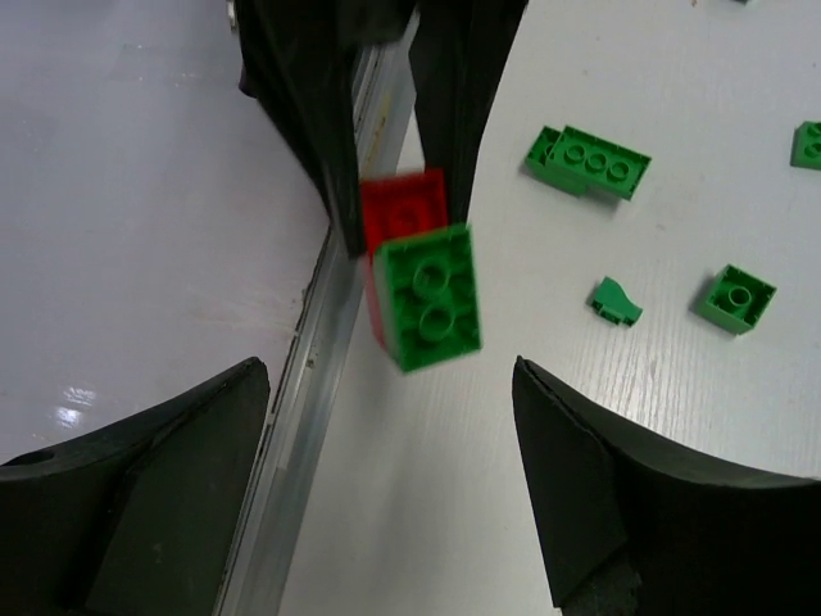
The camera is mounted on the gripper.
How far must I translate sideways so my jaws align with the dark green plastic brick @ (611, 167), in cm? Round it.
14 centimeters to the right.

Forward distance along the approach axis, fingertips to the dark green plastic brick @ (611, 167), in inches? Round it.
Approximately 8 inches.

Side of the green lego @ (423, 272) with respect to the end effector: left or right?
Right.

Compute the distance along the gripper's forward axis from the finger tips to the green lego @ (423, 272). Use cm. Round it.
Approximately 4 centimeters.

